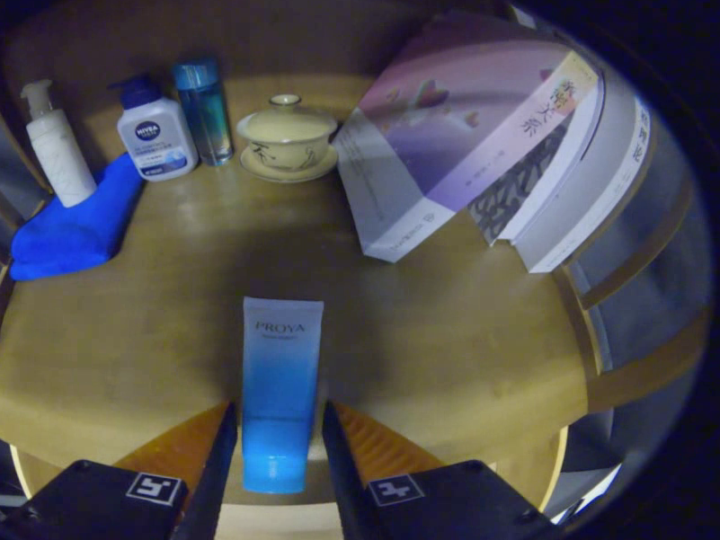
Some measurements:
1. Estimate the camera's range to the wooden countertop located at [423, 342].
Estimated at 16.3 centimeters.
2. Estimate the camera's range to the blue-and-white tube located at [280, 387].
Estimated at 10.9 centimeters.
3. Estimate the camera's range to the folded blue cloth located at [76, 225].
Estimated at 15.2 centimeters.
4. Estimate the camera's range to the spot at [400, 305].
Estimated at 17.5 centimeters.
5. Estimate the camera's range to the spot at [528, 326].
Estimated at 18.0 centimeters.
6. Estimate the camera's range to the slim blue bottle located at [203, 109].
Estimated at 18.5 centimeters.
